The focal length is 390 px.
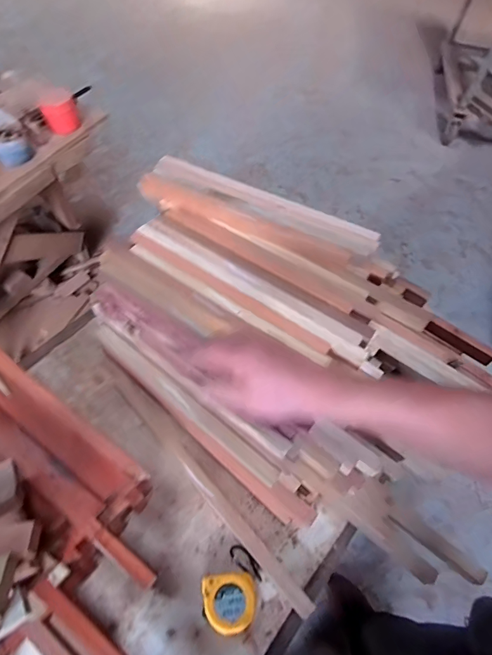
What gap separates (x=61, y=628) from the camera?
481 mm

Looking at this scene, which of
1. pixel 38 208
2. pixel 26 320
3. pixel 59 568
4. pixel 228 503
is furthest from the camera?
pixel 38 208

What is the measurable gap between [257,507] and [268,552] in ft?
0.228

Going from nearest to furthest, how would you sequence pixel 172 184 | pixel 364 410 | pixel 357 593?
pixel 364 410 < pixel 172 184 < pixel 357 593

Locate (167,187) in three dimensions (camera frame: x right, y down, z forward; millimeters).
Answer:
(-142, -253, 711)

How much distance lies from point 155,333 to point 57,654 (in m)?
0.411

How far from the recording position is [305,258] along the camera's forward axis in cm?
64.4

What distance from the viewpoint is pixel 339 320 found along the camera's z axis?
23.21 inches

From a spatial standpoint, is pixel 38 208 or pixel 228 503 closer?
pixel 228 503

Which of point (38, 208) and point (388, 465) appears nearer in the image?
point (388, 465)

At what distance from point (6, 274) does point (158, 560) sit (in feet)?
4.210

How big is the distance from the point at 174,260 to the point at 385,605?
115.9 cm

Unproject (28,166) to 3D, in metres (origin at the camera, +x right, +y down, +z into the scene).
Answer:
(-0.630, -0.467, 1.140)

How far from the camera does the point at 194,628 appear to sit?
517 mm

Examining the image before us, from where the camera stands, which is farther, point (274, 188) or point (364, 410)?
point (274, 188)

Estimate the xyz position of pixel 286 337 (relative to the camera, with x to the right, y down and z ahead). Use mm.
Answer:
(59, 14, 573)

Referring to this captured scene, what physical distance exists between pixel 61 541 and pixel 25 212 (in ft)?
5.818

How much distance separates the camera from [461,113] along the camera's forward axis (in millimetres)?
2262

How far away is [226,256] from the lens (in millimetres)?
647

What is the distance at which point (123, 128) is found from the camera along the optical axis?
2.470 meters

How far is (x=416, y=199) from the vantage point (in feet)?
6.919

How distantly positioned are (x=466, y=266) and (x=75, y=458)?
192.9 centimetres

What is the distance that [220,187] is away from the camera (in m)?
0.700
